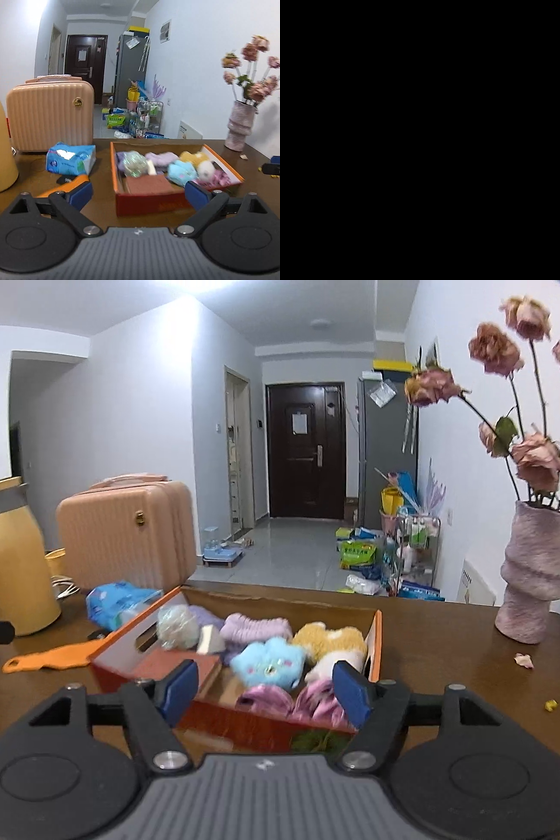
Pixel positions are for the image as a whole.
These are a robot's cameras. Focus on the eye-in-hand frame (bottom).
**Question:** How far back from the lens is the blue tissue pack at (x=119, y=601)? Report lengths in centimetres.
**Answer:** 49.9 cm.

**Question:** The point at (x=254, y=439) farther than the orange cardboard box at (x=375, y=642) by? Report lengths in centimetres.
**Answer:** 383.1 cm.

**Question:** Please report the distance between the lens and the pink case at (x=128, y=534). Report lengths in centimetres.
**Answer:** 56.7 cm.

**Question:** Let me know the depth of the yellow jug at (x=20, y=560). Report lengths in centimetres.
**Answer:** 45.7 cm.

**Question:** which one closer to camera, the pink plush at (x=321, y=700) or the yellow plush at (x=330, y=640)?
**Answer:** The pink plush.

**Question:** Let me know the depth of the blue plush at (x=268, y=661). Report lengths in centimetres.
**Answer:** 37.2 cm.

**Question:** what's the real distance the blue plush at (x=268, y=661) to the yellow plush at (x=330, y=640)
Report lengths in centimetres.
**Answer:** 8.3 cm.

